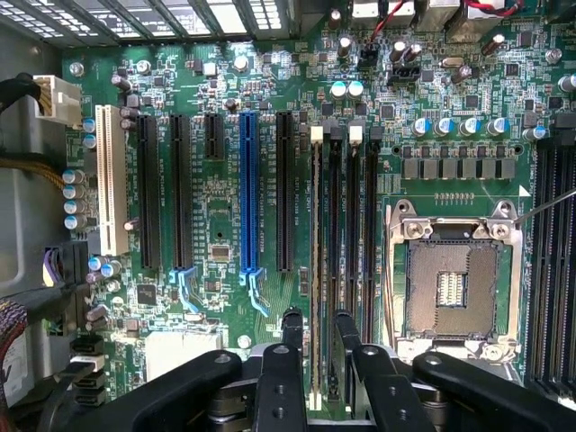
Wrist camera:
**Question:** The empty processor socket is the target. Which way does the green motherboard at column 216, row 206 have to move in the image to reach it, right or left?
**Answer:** right

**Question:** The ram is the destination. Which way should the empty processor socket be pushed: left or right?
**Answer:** left

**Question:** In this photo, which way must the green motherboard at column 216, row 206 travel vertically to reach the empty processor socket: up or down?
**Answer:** down

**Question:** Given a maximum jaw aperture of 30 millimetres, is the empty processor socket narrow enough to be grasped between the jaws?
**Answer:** nope

